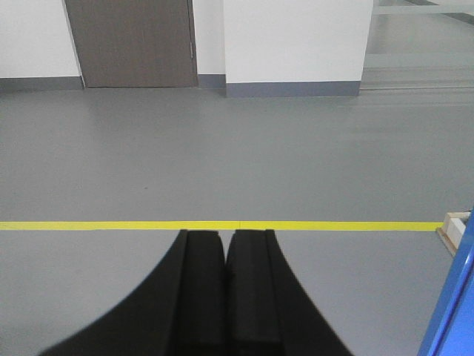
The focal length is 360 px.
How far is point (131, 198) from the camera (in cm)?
165.7
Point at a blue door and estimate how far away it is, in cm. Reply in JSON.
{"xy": [453, 312], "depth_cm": 54.3}
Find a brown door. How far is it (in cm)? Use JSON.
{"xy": [134, 44], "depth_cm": 280.2}
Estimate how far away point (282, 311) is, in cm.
8.8
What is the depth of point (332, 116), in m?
2.35
